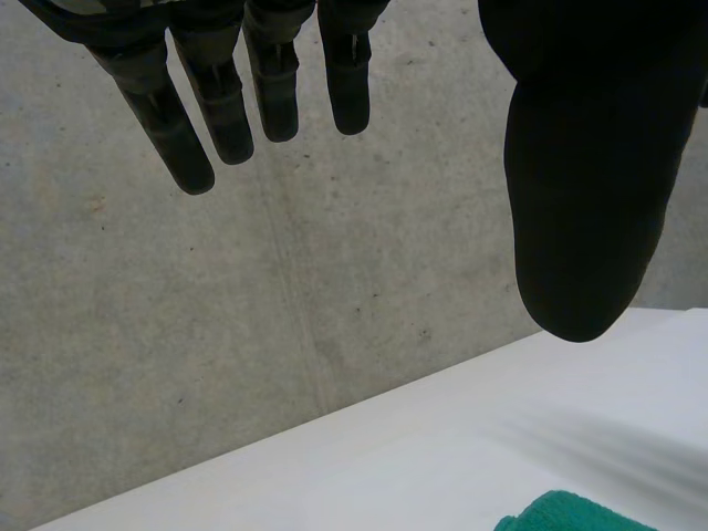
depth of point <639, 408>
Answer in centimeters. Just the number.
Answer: 48.6
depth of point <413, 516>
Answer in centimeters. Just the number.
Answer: 40.2
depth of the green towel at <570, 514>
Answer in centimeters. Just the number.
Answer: 28.9
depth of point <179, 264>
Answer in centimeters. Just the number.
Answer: 65.2
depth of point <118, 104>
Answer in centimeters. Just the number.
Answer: 62.8
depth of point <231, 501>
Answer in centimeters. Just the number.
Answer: 51.3
